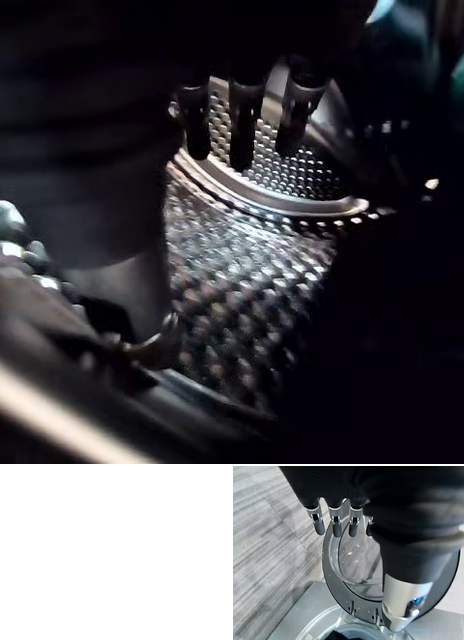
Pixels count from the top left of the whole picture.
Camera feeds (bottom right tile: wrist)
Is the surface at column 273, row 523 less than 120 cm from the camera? yes
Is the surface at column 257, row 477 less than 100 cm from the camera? yes
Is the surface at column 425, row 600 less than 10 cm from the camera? no
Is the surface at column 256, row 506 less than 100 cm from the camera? yes
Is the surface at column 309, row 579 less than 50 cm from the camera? no
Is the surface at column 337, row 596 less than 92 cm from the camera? yes
